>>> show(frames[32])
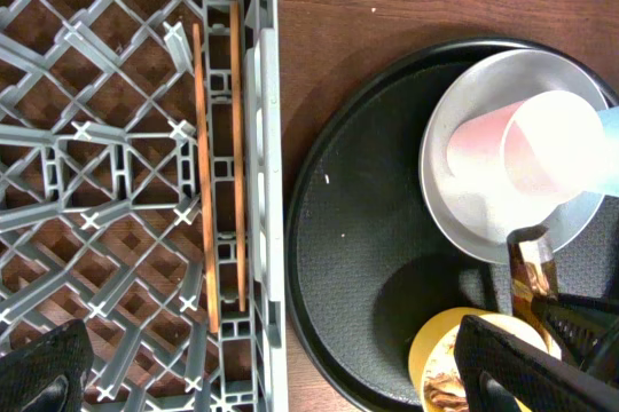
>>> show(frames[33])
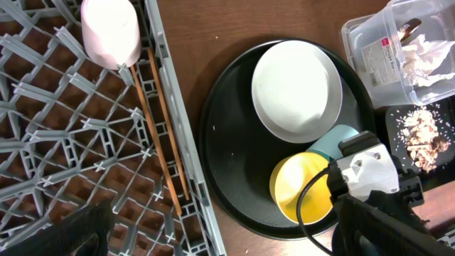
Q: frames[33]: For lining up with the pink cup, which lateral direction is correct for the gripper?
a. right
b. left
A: b
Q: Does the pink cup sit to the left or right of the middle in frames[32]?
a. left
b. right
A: b
